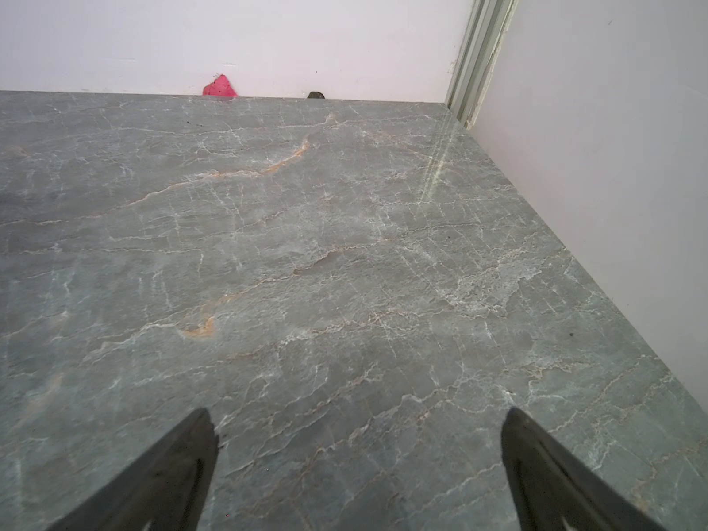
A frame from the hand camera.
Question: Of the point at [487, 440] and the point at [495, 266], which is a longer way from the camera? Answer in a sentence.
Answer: The point at [495, 266] is more distant.

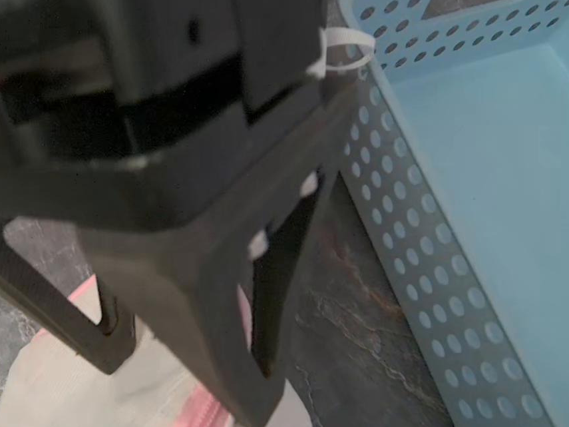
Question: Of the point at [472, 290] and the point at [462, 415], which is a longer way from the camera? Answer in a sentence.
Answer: The point at [462, 415] is more distant.

